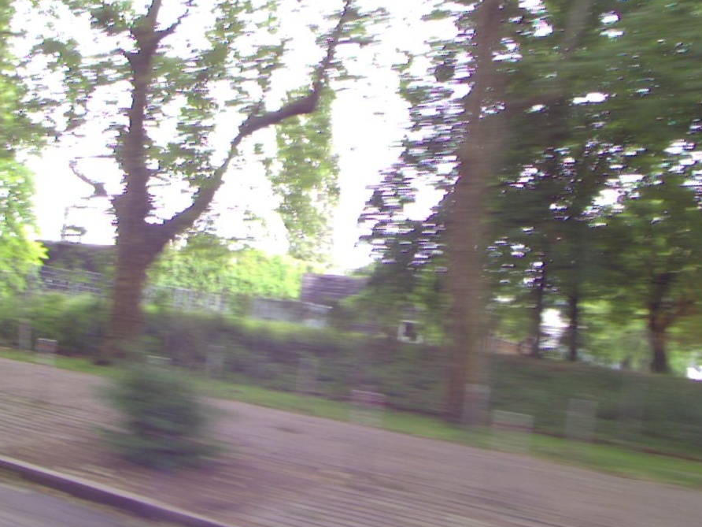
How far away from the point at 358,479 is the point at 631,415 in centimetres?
699

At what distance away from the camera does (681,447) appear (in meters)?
14.2

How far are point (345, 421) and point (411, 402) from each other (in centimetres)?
274

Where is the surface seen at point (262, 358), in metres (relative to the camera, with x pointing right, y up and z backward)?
(-2.10, -2.13, -18.06)

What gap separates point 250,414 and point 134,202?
7002 mm

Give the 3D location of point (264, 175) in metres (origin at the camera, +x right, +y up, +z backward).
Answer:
(-2.79, 2.69, -25.08)

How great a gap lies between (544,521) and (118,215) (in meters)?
13.3

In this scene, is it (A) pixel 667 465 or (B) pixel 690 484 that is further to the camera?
(A) pixel 667 465

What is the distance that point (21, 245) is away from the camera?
36.0m

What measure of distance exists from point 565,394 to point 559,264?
3.60 m

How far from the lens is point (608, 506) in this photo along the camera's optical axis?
879cm

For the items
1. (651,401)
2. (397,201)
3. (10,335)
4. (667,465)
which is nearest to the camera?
(667,465)

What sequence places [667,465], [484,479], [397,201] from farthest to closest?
1. [397,201]
2. [667,465]
3. [484,479]

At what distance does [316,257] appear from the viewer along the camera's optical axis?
73.2 metres

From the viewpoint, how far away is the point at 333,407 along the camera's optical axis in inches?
582

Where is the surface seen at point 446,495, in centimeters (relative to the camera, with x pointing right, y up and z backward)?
(100, -234, -810)

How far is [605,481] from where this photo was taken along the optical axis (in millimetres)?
10495

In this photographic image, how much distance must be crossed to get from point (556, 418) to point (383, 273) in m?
6.45

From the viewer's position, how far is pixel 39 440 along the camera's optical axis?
8.15 meters

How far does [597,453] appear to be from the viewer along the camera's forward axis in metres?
12.8

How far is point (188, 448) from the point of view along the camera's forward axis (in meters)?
7.64

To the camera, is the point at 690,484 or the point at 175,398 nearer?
the point at 175,398

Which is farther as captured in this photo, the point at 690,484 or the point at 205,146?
the point at 690,484
